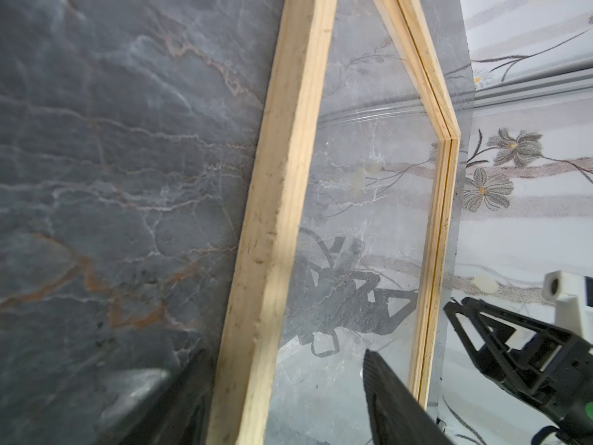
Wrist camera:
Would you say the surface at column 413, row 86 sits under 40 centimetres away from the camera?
yes

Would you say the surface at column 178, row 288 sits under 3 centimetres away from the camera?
no

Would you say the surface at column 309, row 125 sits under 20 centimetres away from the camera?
yes

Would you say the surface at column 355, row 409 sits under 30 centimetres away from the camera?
yes

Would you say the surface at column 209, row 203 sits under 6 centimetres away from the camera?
no

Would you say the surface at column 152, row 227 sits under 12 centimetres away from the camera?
yes

